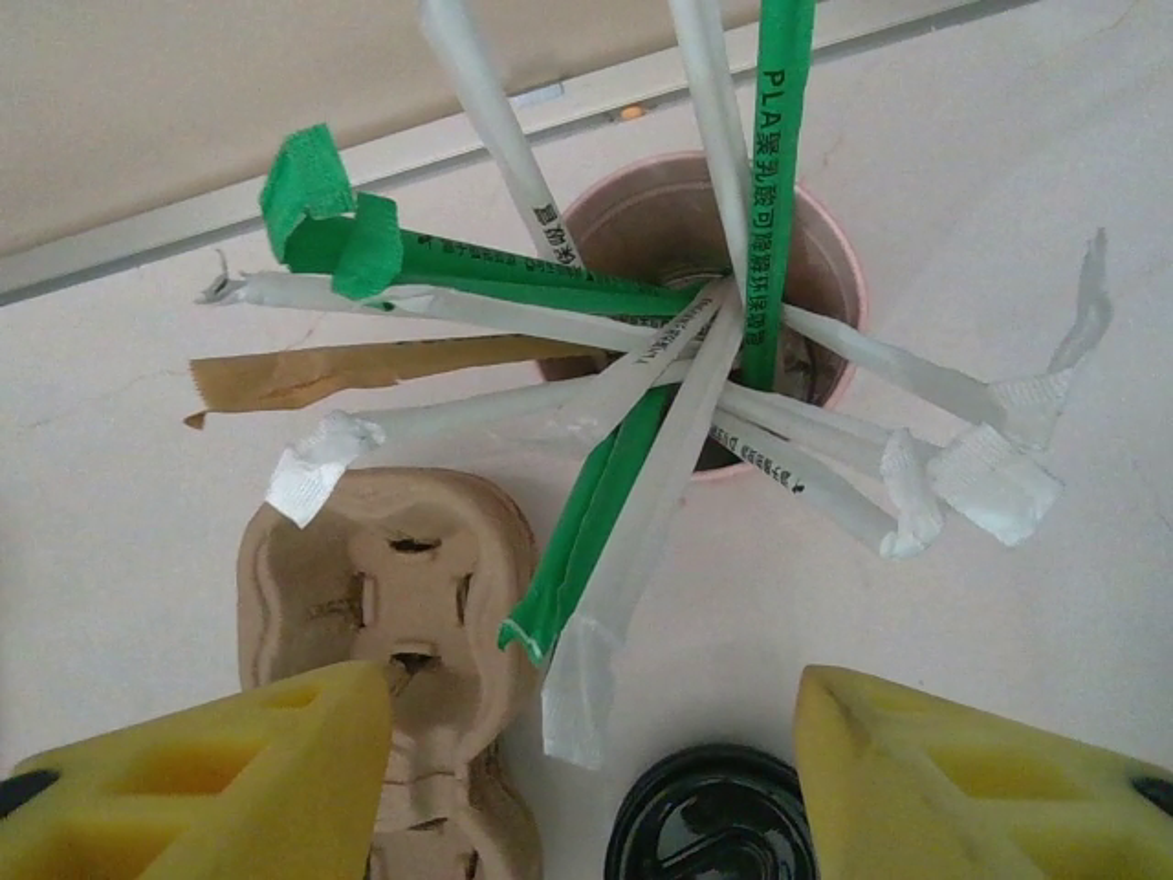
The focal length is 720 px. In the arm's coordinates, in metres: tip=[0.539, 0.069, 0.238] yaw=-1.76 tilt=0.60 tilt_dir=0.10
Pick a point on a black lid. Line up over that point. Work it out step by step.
Black lid: pixel (715, 814)
Going straight down, the gripper lands at: (631, 648)
Error right in the image: about 0.011 m
Error up in the image: about -0.086 m
Image right, in the arm's axes = (cos(yaw), sin(yaw)) = (cos(-1.76), sin(-1.76)) = (-0.188, -0.982)
Image up, in the arm's axes = (-sin(yaw), cos(yaw)) = (0.982, -0.188)
Move = error right * image right + error up * image up = 0.011 * (-0.188, -0.982) + (-0.086) * (0.982, -0.188) = (-0.087, 0.005) m
Goal = tip + move = (0.539, 0.069) + (-0.087, 0.005) = (0.452, 0.074) m
Distance to move = sqrt((-0.087)^2 + 0.005^2) = 0.087 m
Lined up before the move (within 0.02 m)? 0.087 >= 0.02, so no
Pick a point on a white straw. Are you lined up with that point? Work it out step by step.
White straw: pixel (482, 110)
Going straight down, the gripper lands at: (631, 648)
Error right in the image: about -0.035 m
Error up in the image: about 0.113 m
Image right, in the arm's axes = (cos(yaw), sin(yaw)) = (cos(-1.76), sin(-1.76)) = (-0.188, -0.982)
Image up, in the arm's axes = (-sin(yaw), cos(yaw)) = (0.982, -0.188)
Move = error right * image right + error up * image up = -0.035 * (-0.188, -0.982) + 0.113 * (0.982, -0.188) = (0.118, 0.013) m
Goal = tip + move = (0.539, 0.069) + (0.118, 0.013) = (0.657, 0.082) m
Distance to move = sqrt(0.118^2 + 0.013^2) = 0.119 m
Lined up (within 0.02 m)? 0.119 >= 0.02, so no
